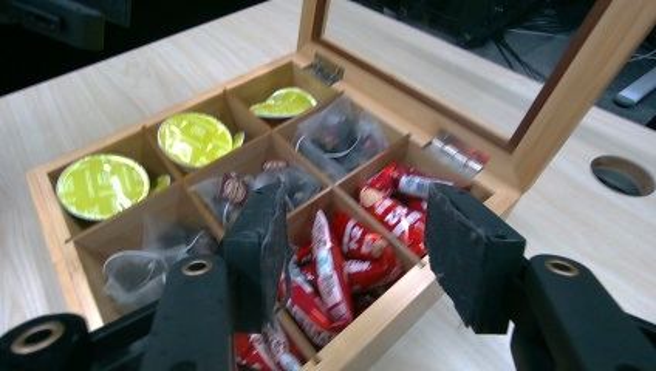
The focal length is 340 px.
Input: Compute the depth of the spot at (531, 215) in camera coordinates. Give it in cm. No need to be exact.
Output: That's 28 centimeters.
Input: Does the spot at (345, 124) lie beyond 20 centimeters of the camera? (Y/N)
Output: Y
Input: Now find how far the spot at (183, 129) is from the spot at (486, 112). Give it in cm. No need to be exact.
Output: 22 centimeters
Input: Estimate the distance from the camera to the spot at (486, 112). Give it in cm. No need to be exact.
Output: Looks like 21 centimeters.
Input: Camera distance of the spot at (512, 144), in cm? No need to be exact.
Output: 20 centimeters or so.
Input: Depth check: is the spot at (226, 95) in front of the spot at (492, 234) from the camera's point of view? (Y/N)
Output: N
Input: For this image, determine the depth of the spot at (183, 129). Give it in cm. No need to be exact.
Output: The camera is 26 centimeters from the spot at (183, 129).
